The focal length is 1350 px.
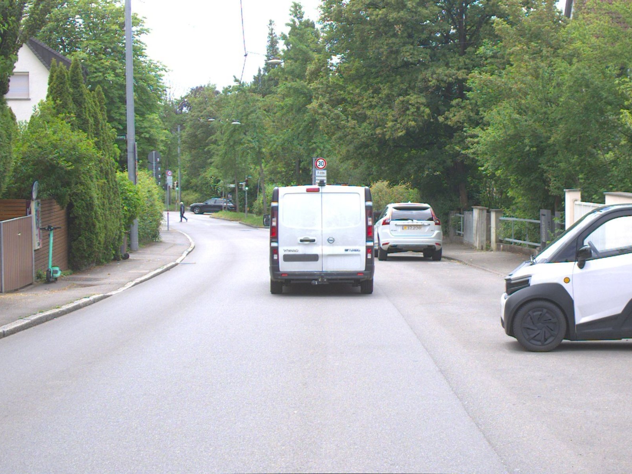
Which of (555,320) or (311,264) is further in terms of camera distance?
(311,264)

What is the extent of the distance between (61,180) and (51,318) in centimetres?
1026

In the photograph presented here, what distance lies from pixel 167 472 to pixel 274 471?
630mm

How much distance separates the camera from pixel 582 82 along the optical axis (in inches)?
1295

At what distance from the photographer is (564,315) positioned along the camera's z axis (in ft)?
46.5

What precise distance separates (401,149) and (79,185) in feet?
76.3

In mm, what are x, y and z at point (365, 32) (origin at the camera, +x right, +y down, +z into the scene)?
(1944, -8065, 53657)

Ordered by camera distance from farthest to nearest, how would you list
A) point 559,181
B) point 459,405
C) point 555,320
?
point 559,181 → point 555,320 → point 459,405

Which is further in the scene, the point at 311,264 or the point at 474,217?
the point at 474,217

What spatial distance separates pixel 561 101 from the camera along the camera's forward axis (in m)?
37.2

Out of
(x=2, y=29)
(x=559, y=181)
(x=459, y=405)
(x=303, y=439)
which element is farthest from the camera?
(x=559, y=181)

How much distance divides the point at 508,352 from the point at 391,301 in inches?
319

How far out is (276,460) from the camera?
27.4 feet

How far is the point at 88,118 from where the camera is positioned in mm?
30779

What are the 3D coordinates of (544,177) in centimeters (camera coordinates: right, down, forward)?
(616, -160, 3642)

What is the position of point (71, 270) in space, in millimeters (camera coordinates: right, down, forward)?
(-5216, 712, 28945)

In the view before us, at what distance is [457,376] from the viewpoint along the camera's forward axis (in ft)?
41.2

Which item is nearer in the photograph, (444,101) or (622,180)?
(622,180)

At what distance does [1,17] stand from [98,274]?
11.0m

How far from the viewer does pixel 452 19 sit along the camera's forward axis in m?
57.0

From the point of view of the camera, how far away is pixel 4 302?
71.9ft

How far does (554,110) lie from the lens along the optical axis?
34620 mm

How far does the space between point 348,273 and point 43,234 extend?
7.84 meters
